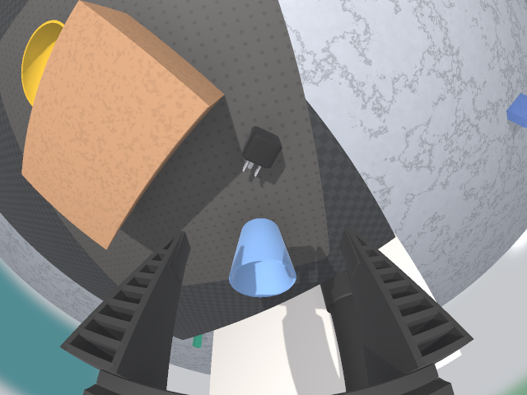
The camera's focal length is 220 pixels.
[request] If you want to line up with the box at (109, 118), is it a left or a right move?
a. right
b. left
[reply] b
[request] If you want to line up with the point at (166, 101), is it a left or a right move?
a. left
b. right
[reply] a
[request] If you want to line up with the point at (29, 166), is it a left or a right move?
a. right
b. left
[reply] b
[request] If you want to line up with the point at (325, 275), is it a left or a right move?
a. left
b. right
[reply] b
